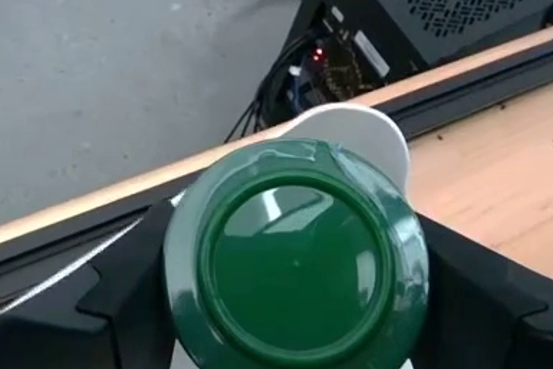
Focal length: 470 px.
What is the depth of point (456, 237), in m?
0.085
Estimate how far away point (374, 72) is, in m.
0.708
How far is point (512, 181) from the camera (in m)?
0.235
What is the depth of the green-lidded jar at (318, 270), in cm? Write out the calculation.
Physical span ≈ 4.3 cm
Edge pixels: (165, 270), (427, 270)
Span in pixels = 427 − 165 = 262 px
Distance from the camera = focal length × physical span ÷ span in pixels = 470 × 4.3 ÷ 262 = 7.7 cm
